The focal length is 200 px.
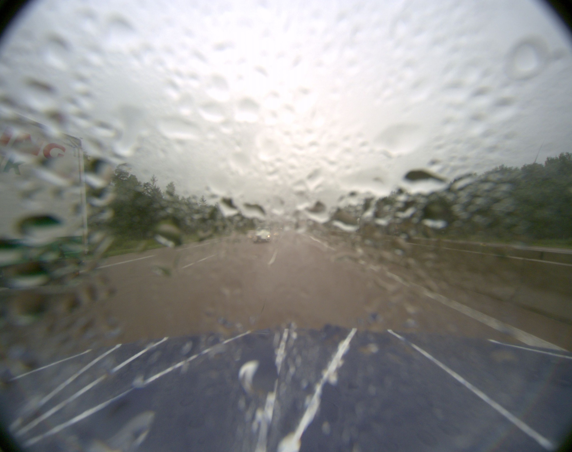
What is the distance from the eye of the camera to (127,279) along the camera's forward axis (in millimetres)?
7003

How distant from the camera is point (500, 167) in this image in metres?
49.1

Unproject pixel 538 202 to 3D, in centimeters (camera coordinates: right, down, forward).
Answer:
(4574, -476, 3653)

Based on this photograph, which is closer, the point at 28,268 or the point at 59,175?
the point at 28,268

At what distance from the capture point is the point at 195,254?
42.1 feet

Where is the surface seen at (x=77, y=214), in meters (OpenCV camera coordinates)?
(-5.37, -0.35, 5.14)

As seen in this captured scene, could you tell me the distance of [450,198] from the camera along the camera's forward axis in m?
55.4

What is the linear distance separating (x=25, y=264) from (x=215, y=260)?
20.9 feet

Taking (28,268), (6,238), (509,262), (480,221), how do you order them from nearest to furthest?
1. (6,238)
2. (28,268)
3. (509,262)
4. (480,221)

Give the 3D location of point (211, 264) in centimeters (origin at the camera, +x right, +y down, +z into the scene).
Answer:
(-351, 166, 930)

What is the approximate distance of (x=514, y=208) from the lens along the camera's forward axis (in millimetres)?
37797

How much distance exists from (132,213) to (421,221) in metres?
45.8

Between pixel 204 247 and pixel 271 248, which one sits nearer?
pixel 271 248

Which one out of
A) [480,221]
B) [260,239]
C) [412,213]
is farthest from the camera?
[480,221]

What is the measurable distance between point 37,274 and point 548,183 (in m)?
66.1

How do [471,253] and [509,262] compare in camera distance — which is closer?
[509,262]

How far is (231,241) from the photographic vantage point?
2399 centimetres

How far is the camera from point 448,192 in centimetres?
5768

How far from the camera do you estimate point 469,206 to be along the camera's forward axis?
165 feet

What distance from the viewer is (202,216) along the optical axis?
55232 mm

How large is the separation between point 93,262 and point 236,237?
2607cm

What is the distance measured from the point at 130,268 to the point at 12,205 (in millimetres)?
5809

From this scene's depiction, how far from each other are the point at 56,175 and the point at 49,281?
2.57 meters
